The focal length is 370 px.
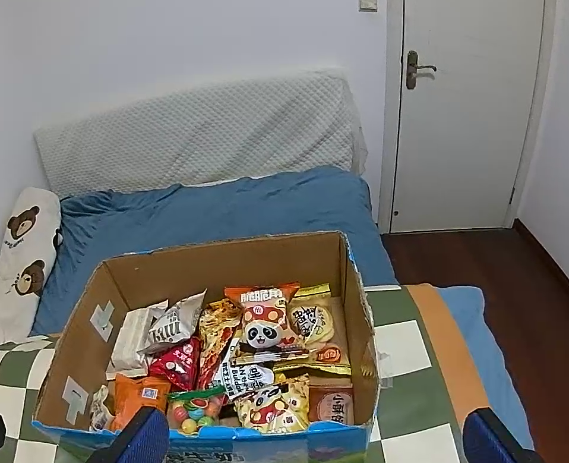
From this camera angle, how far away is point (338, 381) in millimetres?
371

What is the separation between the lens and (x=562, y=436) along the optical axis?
2.861ft

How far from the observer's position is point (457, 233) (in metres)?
1.93

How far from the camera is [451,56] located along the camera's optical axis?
140.8 cm

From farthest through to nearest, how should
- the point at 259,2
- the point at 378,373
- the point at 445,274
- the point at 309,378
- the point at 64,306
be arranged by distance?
the point at 445,274 → the point at 259,2 → the point at 64,306 → the point at 309,378 → the point at 378,373

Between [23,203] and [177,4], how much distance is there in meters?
1.02

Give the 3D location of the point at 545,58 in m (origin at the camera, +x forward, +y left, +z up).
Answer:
(1.347, -1.242, 0.957)

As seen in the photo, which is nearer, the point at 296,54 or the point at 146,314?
the point at 146,314

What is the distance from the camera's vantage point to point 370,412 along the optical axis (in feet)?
0.84

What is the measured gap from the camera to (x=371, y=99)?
5.066 feet

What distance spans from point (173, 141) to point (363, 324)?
1.42 meters

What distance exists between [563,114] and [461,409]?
69.74 inches

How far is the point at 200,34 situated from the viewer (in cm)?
134.8

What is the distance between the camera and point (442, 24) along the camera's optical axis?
132.6 centimetres

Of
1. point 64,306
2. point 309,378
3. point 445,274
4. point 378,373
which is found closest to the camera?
point 378,373

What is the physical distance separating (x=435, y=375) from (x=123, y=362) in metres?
0.36

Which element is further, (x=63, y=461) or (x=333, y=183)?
(x=333, y=183)

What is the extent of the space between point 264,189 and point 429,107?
0.86 metres

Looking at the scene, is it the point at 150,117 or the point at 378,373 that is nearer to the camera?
the point at 378,373

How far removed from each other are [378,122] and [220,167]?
2.409 feet

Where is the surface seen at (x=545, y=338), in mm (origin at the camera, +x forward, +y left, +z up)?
(1251, -1135, -413)

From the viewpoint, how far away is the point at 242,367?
36.4 cm

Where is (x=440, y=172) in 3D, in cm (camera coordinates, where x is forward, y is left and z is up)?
(175.7, -78.5, 33.2)
